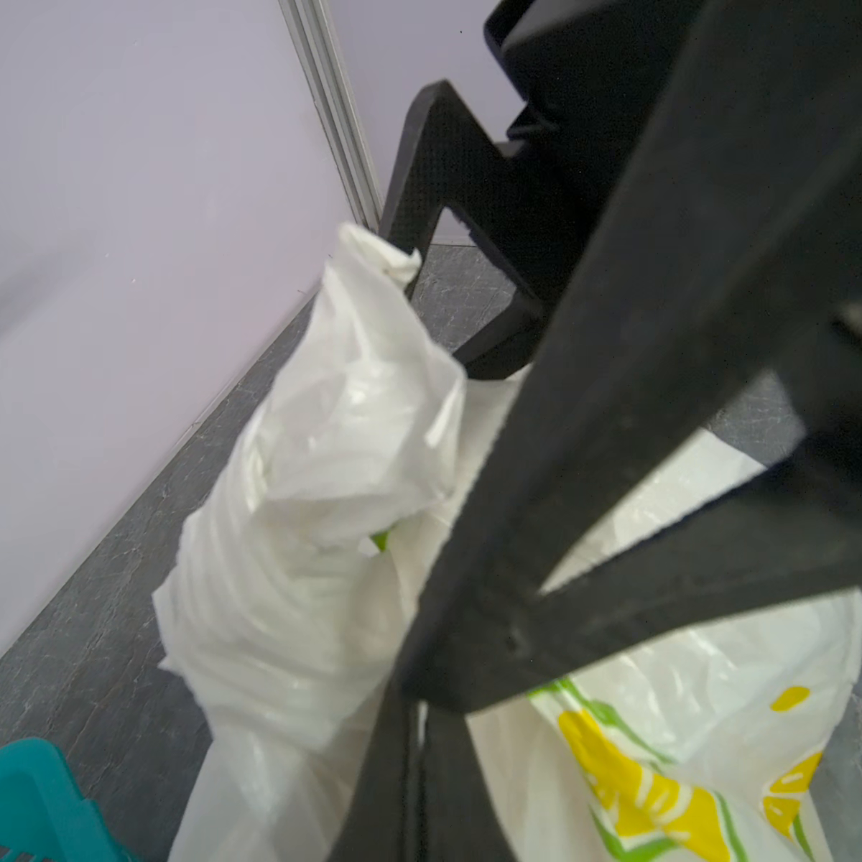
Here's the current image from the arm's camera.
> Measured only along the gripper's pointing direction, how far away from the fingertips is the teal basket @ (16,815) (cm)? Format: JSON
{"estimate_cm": 7.6}
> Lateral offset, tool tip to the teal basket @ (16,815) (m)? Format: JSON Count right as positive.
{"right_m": -0.196}
